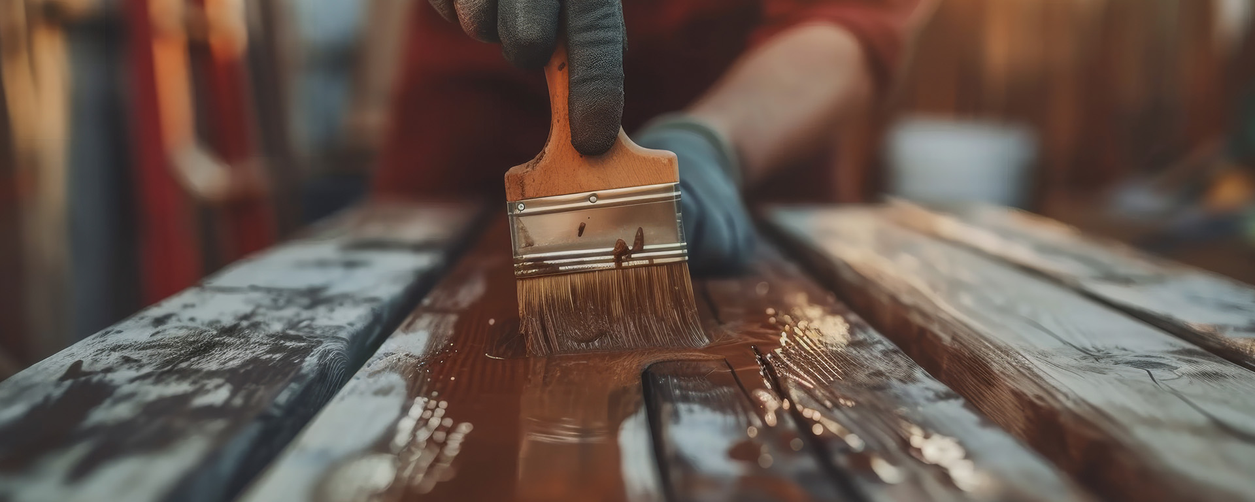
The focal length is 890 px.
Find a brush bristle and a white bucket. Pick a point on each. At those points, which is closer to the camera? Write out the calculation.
Brush bristle: pixel (609, 312), depth: about 40.2 cm
White bucket: pixel (960, 161), depth: about 153.0 cm
Compare the depths: 40.2 < 153.0
Closer: brush bristle
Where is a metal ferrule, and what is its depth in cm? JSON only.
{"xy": [597, 230], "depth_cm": 40.4}
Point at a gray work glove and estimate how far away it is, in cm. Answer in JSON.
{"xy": [706, 193], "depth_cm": 49.9}
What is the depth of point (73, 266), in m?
1.036
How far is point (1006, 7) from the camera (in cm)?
184.7
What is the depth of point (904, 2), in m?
0.805
